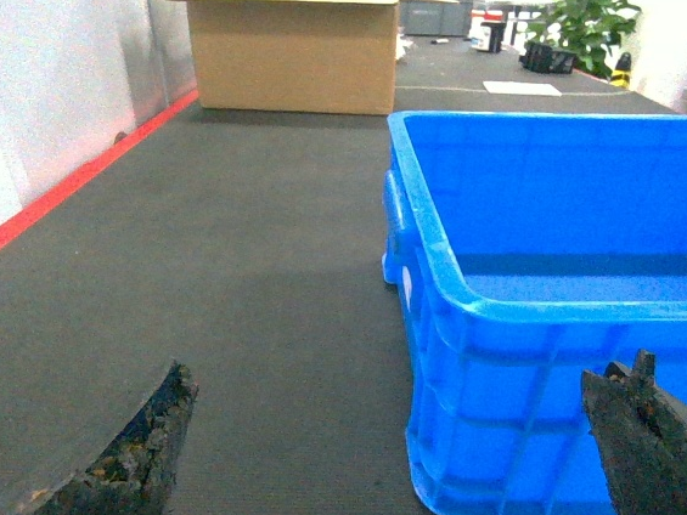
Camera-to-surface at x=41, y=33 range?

75.9 cm

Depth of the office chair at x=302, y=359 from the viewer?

Not visible

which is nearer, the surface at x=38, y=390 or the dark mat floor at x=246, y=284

The surface at x=38, y=390

